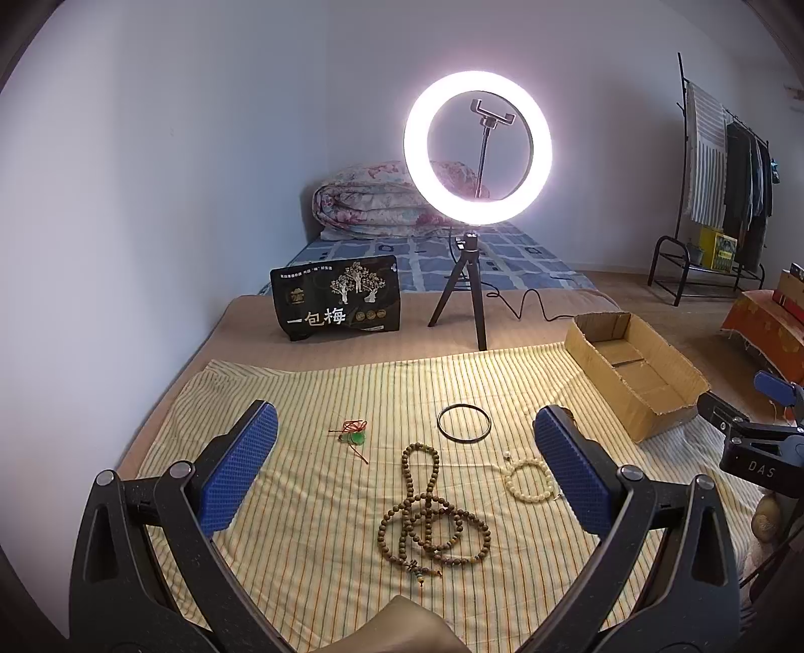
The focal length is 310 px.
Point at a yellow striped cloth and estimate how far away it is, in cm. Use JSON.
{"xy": [327, 503], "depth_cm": 28.2}
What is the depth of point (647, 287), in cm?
160.7
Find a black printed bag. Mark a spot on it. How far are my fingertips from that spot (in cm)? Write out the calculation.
Where the fingertips would meet: pixel (402, 398), depth ≈ 13.1 cm
Black printed bag: pixel (335, 304), depth ≈ 54.8 cm
Forward = object depth − fingertip depth = 54.8 − 13.1 = 41.7 cm
Right of the fingertips ≈ -12.1 cm
Down from the fingertips ≈ -5.7 cm
Straight-line distance = √(forward² + right² + down²) = √(41.7² + (-12.1)² + (-5.7)²) = 43.8 cm
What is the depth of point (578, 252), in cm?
180.2
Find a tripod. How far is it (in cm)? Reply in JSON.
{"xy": [472, 244], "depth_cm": 51.0}
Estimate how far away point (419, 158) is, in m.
0.40
